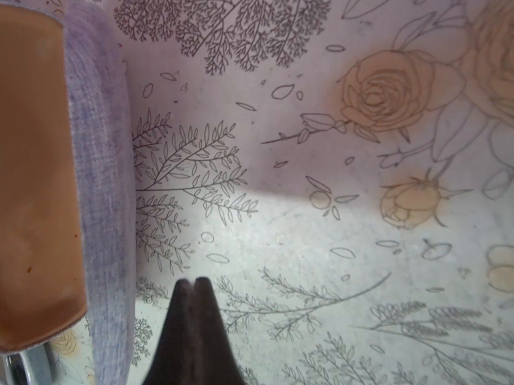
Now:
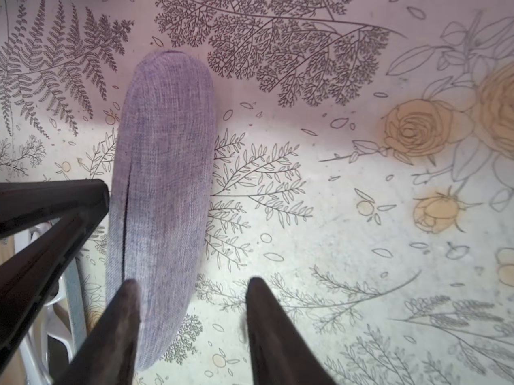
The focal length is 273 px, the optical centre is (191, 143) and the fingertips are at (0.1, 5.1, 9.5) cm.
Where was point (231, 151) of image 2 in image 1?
[157, 136]
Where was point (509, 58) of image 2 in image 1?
out of view
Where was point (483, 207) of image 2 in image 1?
[473, 194]
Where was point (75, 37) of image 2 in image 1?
out of view
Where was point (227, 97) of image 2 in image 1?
[144, 67]
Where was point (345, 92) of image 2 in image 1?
[288, 48]
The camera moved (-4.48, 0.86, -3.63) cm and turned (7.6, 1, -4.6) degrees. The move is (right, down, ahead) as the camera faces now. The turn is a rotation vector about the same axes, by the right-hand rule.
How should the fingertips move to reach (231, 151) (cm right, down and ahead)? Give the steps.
Match in image 1: (157, 136)
Lens distortion: small
Without the rotation = (157, 136) rotated by (-7.6, -1, 4.6) degrees = (151, 169)
Disparity in x = 151 - 231 = -80 px
Pixels from centre = 151 - 191 = -40 px
Depth = (focal length · move right - pixels from centre · move ahead) / disparity = (273 · (-4.48) - (-40) · (-3.63)) / (-80) = (-1223.04 - 145.2) / (-80) = -1368.24 / (-80) = 17.1 cm
Right of the camera = (x - centre x) · depth / focal length = (231 - 191) · 17.1 / 273 = 2.5 cm
Down from the camera = (y - centre y) · depth / focal length = (151 - 143) · 17.1 / 273 = 0.5 cm
From the fingertips = (right, down, depth) - fingertips = (2.5, 0.5, 17.1) - (0.1, 5.1, 9.5) = (2.4, -4.6, 7.6) cm
Would the fingertips close on that exact spot? no
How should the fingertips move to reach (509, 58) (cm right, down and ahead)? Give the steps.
Match in image 1: out of view, so can't triangulate
Depth ≈ 12.2 cm
Right of the camera ≈ 14.3 cm
Down from the camera ≈ -3.6 cm
From the fingertips = (right, down, depth) - fingertips = (14.3, -3.6, 12.2) - (0.1, 5.1, 9.5) = (14.2, -8.7, 2.7) cm
Would the fingertips close on that exact spot? no
